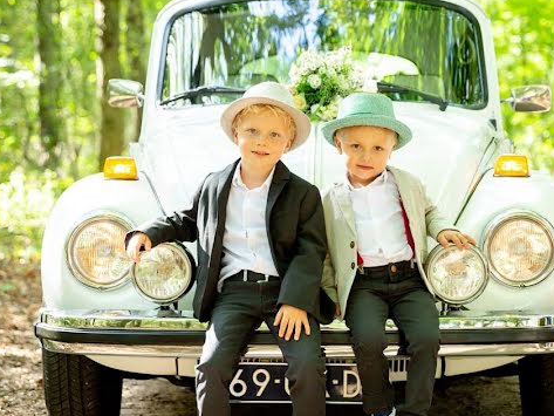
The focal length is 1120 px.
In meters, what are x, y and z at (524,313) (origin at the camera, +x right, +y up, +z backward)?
(0.93, -0.40, -4.15)

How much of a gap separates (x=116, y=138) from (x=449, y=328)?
11905mm

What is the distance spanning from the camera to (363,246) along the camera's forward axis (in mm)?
4308

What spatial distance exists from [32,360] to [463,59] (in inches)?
131

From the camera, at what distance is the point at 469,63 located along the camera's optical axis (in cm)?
582

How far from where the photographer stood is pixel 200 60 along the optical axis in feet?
19.1

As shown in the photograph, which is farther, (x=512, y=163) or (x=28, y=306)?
(x=28, y=306)

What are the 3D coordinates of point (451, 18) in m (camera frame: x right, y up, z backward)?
(0.92, 1.01, -5.89)

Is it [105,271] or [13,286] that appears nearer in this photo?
[105,271]

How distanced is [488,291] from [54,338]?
1.66m

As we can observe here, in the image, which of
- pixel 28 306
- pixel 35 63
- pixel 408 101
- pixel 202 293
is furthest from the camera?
pixel 35 63

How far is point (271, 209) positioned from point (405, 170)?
2.16ft

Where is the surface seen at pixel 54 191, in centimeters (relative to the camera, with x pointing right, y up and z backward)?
(-328, 24, -1680)

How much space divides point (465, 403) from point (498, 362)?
1385mm

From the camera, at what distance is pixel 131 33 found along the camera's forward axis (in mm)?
21915

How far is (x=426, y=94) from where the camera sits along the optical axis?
5.65m

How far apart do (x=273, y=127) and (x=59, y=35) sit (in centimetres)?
1745

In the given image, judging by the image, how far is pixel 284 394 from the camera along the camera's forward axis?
167 inches

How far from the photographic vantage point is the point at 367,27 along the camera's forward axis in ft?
19.1

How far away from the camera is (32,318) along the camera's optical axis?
8697 millimetres

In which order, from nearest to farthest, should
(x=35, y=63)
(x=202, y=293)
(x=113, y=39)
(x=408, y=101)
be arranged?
(x=202, y=293) → (x=408, y=101) → (x=113, y=39) → (x=35, y=63)

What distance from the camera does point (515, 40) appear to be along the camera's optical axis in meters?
25.8

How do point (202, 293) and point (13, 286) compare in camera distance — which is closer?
point (202, 293)
